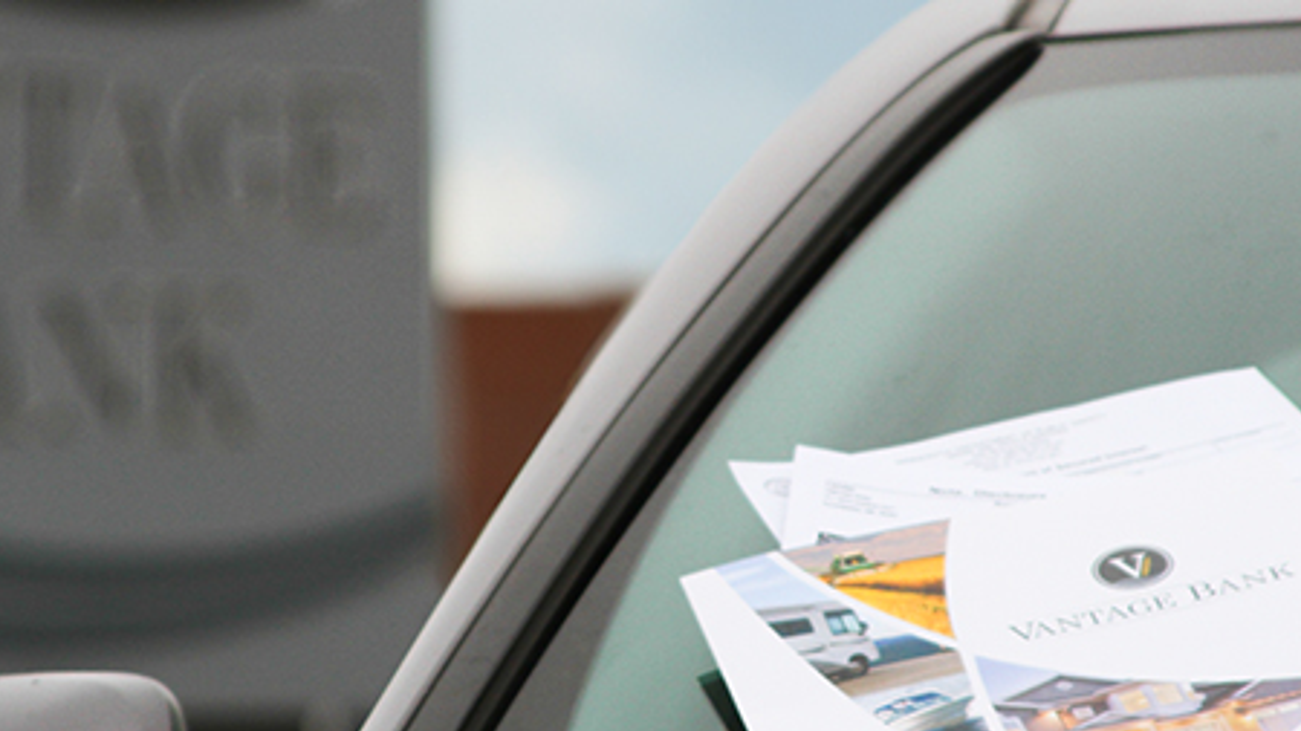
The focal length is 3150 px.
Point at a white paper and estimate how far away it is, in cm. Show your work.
Location: (1074, 440)
Edges: (744, 492), (1299, 411)
Size in pixels = √((1299 - 744)² + (492 - 411)²) = 561 px
True size ≈ 22.1 cm
Distance = focal length × true size / size in pixels = 3150 × 22.1 / 561 = 124.1 cm
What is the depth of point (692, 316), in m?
1.318
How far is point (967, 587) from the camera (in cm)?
119.1
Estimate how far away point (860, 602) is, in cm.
119.7
